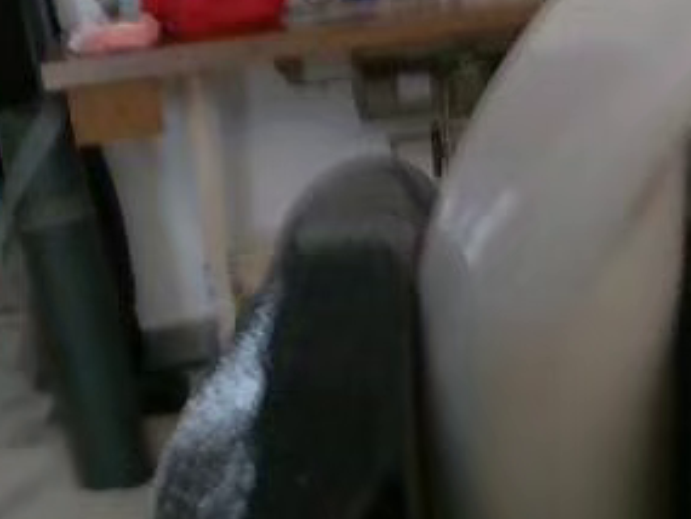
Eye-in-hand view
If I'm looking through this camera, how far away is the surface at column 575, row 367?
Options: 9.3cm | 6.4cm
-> 6.4cm
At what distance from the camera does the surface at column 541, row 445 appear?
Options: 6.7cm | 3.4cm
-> 6.7cm
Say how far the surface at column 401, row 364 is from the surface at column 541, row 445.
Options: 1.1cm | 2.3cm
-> 1.1cm
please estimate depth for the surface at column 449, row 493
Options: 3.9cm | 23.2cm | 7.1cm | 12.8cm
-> 7.1cm
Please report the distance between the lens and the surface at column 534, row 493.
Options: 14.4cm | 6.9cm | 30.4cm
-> 6.9cm
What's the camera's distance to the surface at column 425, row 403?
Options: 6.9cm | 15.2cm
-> 6.9cm
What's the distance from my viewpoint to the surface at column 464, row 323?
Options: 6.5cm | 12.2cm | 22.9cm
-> 6.5cm
